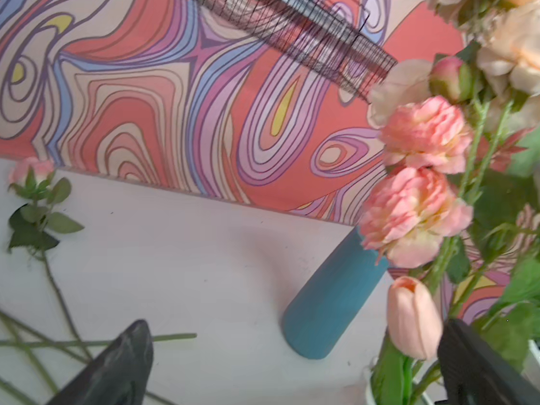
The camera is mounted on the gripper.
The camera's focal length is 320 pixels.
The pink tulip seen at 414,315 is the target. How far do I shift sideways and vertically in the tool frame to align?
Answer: right 7.1 centimetres and down 7.9 centimetres
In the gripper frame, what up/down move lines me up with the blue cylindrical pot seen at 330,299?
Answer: down 32.5 centimetres
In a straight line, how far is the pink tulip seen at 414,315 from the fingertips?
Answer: about 12.7 centimetres
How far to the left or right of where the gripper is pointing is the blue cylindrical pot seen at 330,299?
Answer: right 5.5 centimetres
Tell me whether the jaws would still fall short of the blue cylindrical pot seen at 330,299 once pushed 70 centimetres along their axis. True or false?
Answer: false
